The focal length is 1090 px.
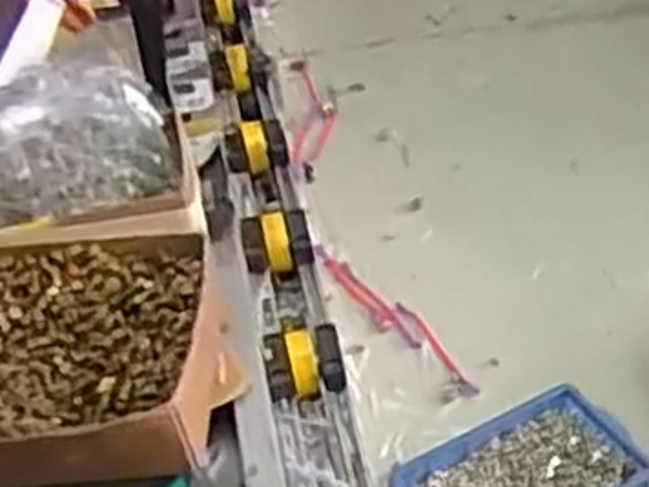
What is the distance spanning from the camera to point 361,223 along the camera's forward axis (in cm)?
97.5

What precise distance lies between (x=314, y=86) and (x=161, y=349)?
1.773 ft

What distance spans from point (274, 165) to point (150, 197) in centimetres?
24.8

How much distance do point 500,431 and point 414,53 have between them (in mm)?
619

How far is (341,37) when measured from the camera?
1.269 m

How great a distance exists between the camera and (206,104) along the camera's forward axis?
1.042 m

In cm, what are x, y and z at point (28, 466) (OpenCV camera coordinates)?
(-16.0, 12.5, 64.9)

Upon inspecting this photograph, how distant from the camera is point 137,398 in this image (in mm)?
654

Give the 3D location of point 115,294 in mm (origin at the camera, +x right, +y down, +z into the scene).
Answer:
(-129, 34, 746)

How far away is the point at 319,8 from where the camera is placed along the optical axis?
1343mm

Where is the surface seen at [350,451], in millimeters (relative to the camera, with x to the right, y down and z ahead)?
(18, 138, 728)

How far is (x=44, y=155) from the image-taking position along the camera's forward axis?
82.2 cm

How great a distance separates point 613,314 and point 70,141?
1.379ft

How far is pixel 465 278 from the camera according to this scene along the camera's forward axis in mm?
922

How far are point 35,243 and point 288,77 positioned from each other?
0.490 metres

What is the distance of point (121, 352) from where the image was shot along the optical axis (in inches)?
27.51

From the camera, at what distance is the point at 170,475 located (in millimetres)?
655

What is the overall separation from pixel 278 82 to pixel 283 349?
45.9 cm
